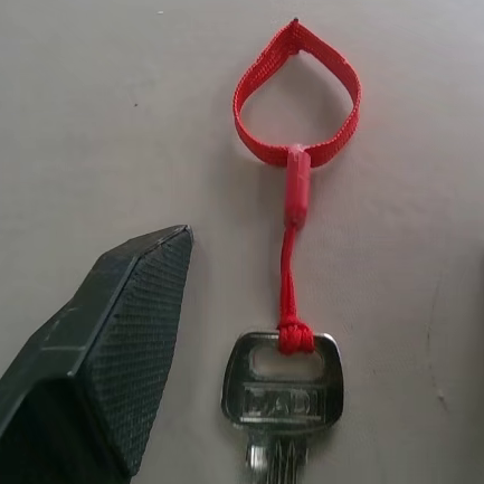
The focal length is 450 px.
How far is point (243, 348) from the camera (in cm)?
9.5
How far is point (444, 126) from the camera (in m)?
0.115
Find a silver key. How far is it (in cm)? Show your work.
Position in the image: (280, 411)
Edges: (221, 407), (342, 407)
Apparent size = 342 - 221 = 121 px
Physical size ≈ 2.4 cm
Depth = focal length * physical size / apparent size = 450 * 2.4 / 121 = 8.9 cm
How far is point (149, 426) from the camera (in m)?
0.075
